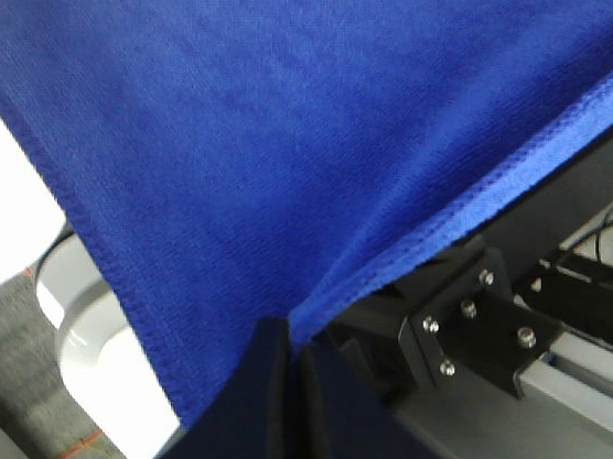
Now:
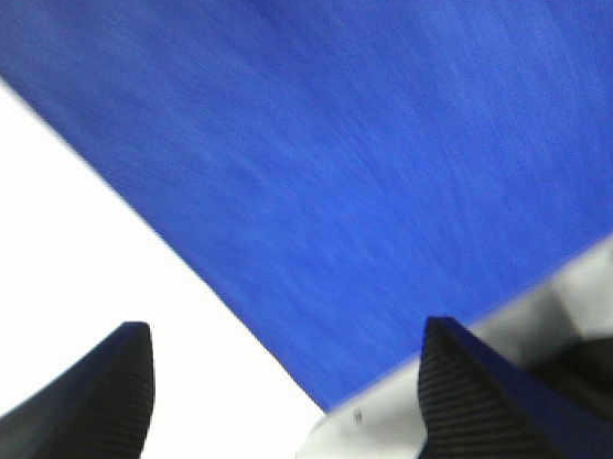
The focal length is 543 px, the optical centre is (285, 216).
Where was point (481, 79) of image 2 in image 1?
out of view
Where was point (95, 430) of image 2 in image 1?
on the gripper
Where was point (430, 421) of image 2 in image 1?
on the gripper
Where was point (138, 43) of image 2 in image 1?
out of view
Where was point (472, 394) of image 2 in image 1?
on the gripper
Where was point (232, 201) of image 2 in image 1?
out of view
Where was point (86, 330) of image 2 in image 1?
out of view
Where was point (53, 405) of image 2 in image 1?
on the gripper
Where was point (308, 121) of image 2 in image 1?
out of view
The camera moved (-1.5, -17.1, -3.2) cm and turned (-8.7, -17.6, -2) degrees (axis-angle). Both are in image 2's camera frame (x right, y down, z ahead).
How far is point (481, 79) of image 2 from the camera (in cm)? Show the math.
Match in image 1: out of view, so can't triangulate
Estimated depth ≈ 22.6 cm
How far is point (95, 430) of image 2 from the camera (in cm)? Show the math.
Match in image 1: it moves with the camera, so can't triangulate
Estimated depth ≈ 8.7 cm
